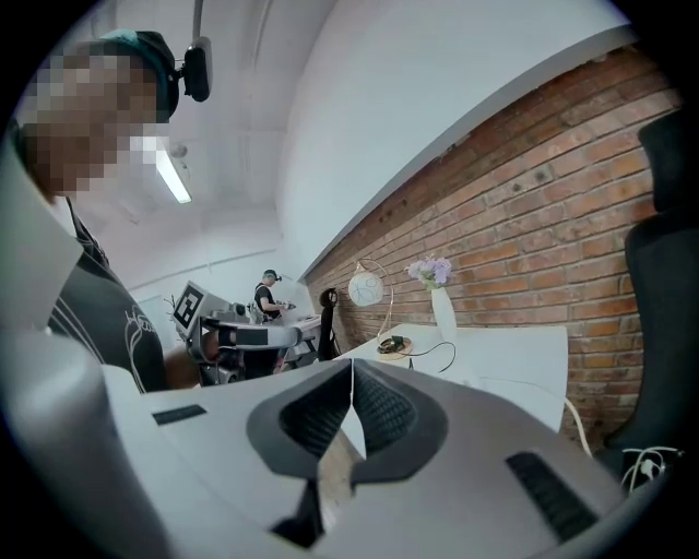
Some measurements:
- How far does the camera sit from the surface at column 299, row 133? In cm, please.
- about 123.0 cm
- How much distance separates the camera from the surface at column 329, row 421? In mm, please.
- about 69 mm
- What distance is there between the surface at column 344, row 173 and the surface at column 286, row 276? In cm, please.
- about 239.5 cm
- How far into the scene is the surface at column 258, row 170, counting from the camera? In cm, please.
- about 208.0 cm
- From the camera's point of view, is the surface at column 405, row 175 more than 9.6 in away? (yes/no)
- yes
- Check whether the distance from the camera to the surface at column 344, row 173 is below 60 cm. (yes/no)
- no
